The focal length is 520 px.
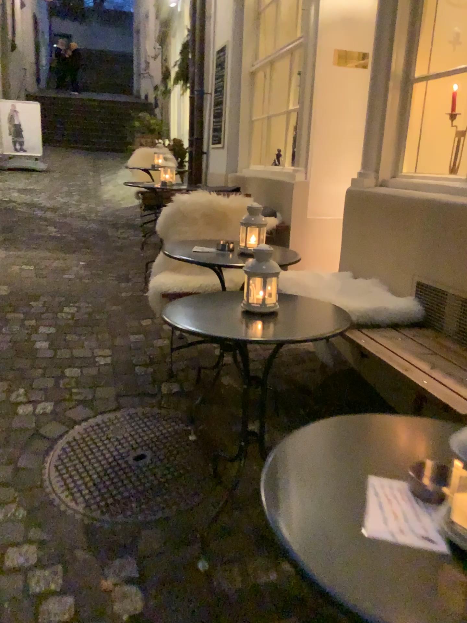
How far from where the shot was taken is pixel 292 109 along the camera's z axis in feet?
14.1

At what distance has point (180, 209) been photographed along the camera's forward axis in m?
2.78

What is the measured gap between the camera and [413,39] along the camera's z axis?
2486mm

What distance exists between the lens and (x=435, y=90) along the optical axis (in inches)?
105

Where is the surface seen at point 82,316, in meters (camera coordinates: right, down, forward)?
(-0.95, 0.07, 3.27)

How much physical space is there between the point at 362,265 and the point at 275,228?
119 centimetres

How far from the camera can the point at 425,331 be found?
6.95 feet

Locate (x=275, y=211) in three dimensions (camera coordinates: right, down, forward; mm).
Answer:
(319, -700, 3900)

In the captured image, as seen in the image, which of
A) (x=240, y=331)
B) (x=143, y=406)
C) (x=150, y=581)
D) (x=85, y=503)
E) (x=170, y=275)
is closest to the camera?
(x=240, y=331)

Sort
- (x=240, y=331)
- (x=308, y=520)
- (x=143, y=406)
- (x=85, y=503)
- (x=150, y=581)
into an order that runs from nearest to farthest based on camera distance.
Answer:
(x=308, y=520), (x=240, y=331), (x=150, y=581), (x=85, y=503), (x=143, y=406)

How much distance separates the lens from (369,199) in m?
2.54

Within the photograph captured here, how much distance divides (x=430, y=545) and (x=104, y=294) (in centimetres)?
322

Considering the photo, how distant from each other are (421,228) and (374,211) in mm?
391

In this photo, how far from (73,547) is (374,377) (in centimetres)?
151

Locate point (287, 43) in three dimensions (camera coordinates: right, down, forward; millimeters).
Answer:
(455, -2177, 4324)

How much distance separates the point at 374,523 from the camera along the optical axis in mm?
735

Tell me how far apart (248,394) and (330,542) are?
1.53m

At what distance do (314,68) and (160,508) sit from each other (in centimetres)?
285

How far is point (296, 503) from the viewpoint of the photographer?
0.77 meters

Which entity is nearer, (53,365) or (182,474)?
(182,474)

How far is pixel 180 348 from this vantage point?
9.30 feet

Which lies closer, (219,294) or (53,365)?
(219,294)

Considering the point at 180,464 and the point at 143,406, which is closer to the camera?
the point at 180,464
